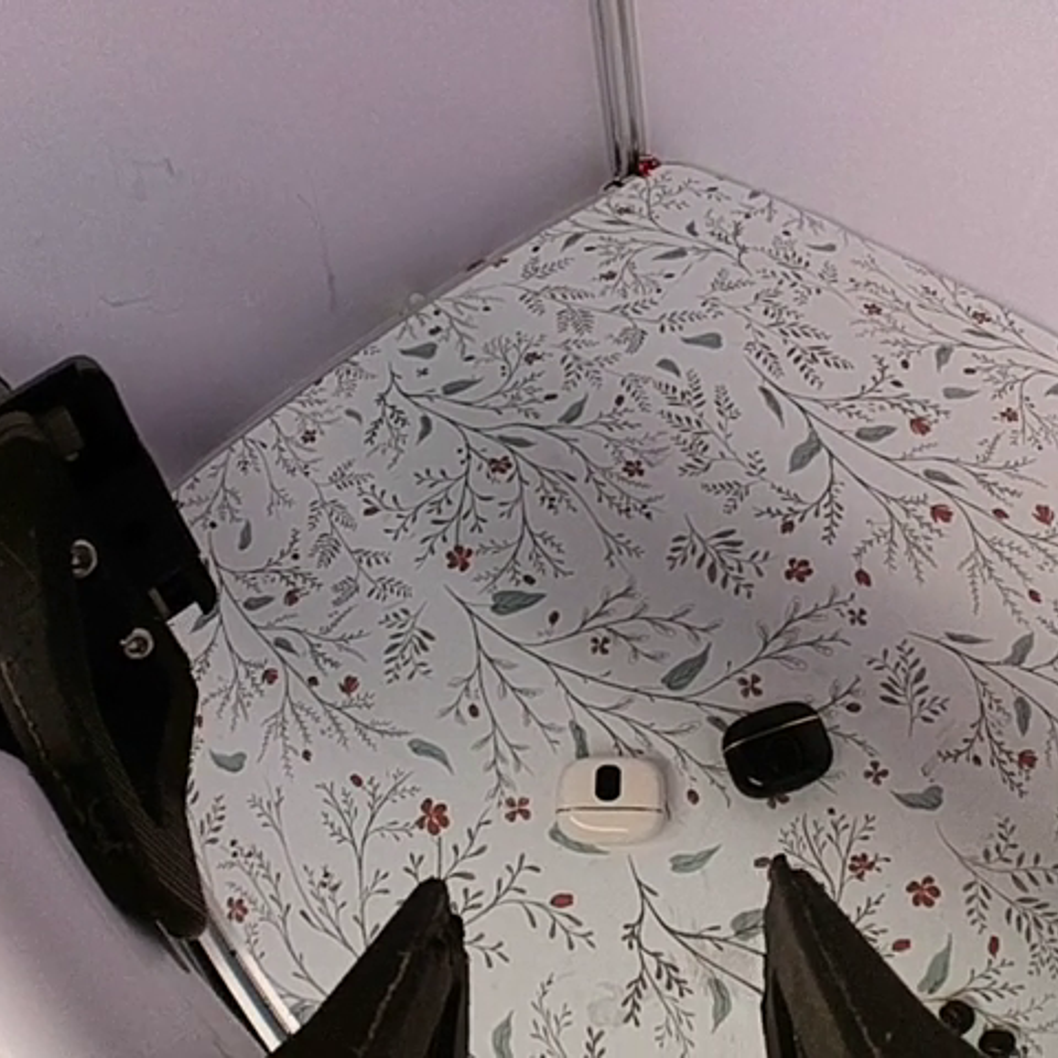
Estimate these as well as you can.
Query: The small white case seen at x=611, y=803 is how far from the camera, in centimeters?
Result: 34.4 cm
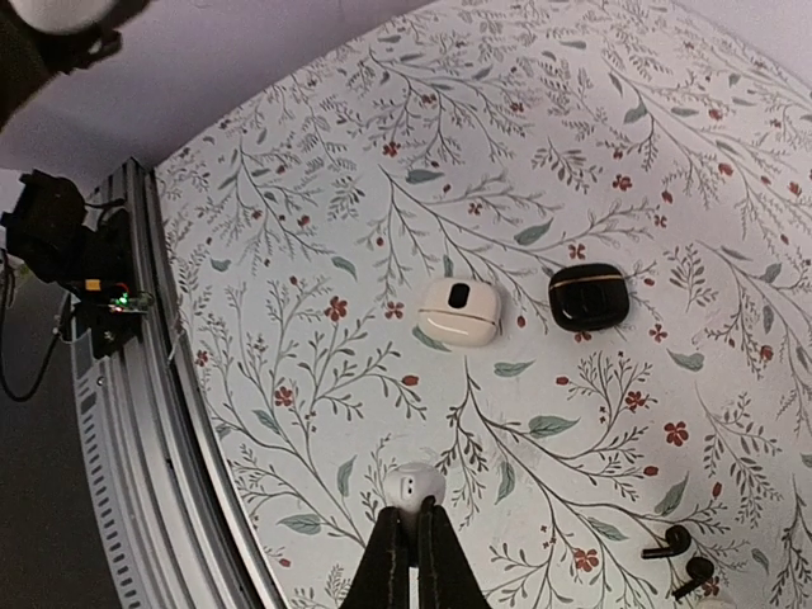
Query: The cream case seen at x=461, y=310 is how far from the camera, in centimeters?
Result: 27.5 cm
